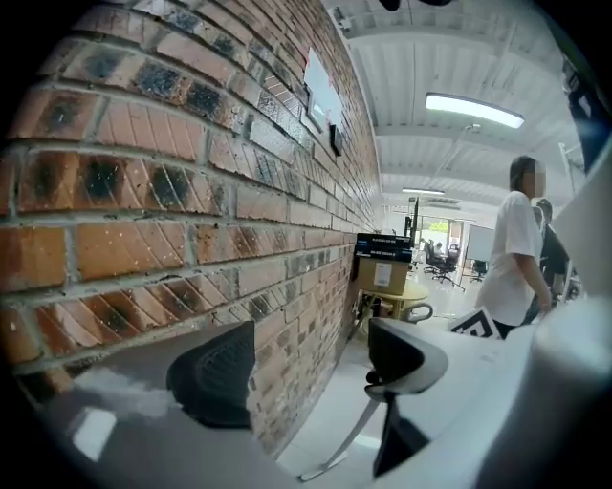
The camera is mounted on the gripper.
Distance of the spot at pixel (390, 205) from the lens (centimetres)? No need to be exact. 488 cm
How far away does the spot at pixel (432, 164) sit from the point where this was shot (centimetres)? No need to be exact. 231 cm
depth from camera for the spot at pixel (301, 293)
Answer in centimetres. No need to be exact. 37 cm
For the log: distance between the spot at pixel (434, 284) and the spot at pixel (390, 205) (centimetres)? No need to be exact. 322 cm
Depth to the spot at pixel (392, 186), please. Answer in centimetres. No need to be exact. 392 cm
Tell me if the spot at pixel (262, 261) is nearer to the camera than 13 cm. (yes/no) no
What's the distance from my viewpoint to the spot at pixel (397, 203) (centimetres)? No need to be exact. 475 cm
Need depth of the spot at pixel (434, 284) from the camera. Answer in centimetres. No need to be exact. 283 cm
